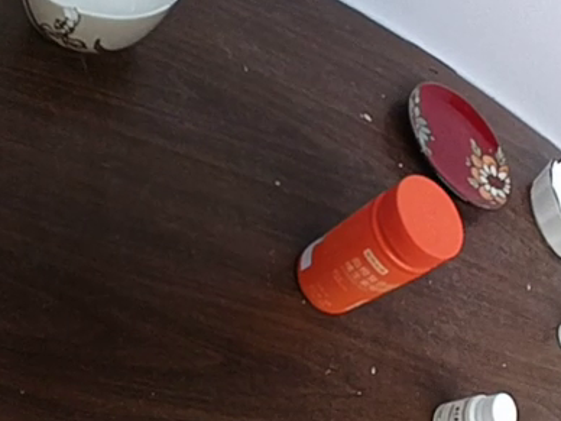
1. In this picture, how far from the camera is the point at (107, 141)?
305 millimetres
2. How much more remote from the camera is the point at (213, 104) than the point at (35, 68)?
64 millimetres
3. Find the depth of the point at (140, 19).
283 millimetres
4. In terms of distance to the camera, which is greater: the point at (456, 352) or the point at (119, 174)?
The point at (456, 352)
